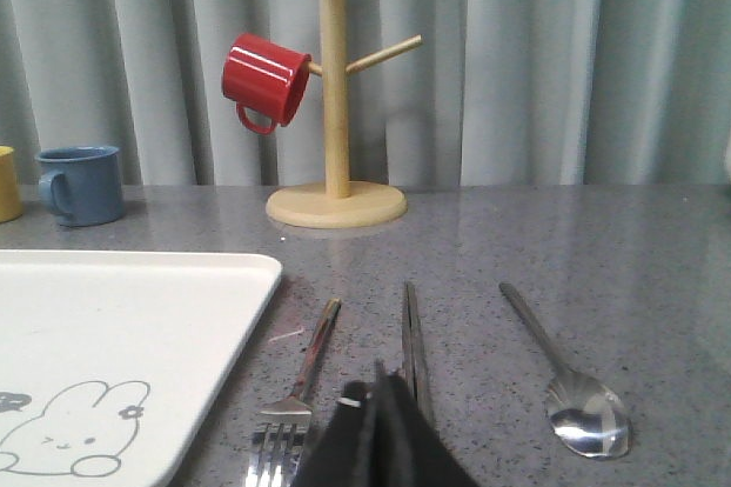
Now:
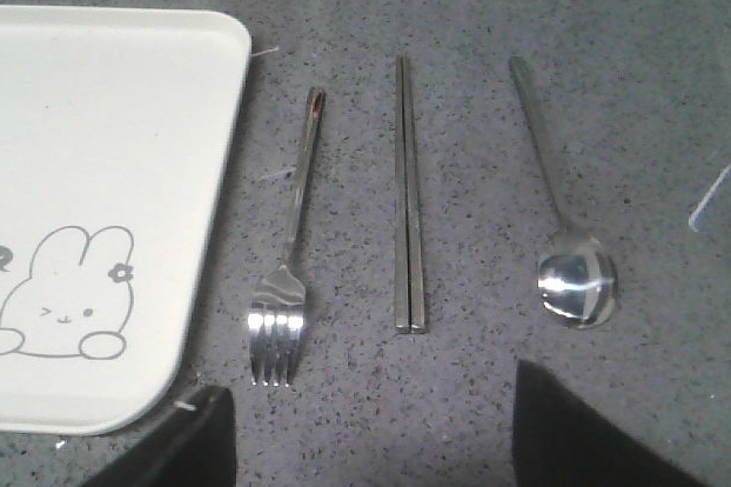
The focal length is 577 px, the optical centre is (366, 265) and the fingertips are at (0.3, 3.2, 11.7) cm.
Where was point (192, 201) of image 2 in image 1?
[211, 365]
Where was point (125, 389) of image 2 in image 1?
out of view
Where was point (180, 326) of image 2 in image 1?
[177, 448]
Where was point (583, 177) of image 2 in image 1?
[579, 352]
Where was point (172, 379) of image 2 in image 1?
out of view
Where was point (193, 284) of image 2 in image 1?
[198, 418]
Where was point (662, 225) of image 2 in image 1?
[664, 384]
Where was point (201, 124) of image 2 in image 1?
[230, 318]
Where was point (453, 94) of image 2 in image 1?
[452, 304]
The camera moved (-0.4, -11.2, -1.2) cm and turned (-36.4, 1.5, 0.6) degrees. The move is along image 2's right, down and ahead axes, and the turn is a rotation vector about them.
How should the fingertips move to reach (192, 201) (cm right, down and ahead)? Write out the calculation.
Same point in image 1: (211, 365)
Lens distortion: small
Corrected for the turn = (211, 365) rotated by (36.4, -1.5, -0.6) degrees = (177, -22)
Disparity in y = -22 - 201 = -223 px
Pixels from centre = -22 - 265 = -287 px
Depth = (focal length × move down - pixels from centre × move ahead) / disparity = (577 × (-11.2) - (-287) × (-1.2)) / (-223) = (-6462.4 - 344.4) / (-223) = -6806.8 / (-223) = 30.5 cm
Right of the camera = (x - centre x) × depth / focal length = (192 - 366) × 30.5 / 577 = -9.2 cm
Down from the camera = (y - centre y) × depth / focal length = (201 - 265) × 30.5 / 577 = -3.4 cm
Offset = (right, down, depth) - fingertips = (-9.2, -3.4, 30.5) - (0.3, 3.2, 11.7) = (-9.5, -6.6, 18.8) cm
Between the fingers? no
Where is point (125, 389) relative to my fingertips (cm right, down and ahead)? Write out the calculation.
Same point in image 1: out of view, so can't triangulate
Estimated depth ≈ 24.9 cm
Right of the camera = (x - centre x) × depth / focal length = (125 - 366) × 24.9 / 577 = -10.4 cm
Down from the camera = (y - centre y) × depth / focal length = (389 - 265) × 24.9 / 577 = 5.4 cm
Offset = (right, down, depth) - fingertips = (-10.4, 5.4, 24.9) - (0.3, 3.2, 11.7) = (-10.7, 2.2, 13.2) cm
Between the fingers? no
